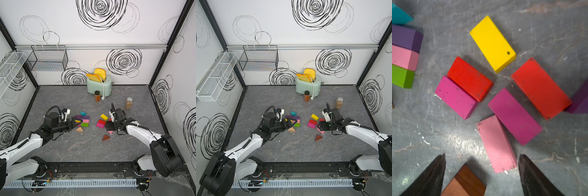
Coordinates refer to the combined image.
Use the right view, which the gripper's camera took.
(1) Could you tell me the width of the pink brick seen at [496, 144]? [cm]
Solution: Approx. 3.0 centimeters
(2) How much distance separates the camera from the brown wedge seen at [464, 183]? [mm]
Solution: Approx. 136 millimeters
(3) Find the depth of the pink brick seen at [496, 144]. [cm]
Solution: Approx. 13.4 centimeters
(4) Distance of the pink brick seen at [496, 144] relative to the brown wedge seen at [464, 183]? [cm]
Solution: Approx. 6.1 centimeters
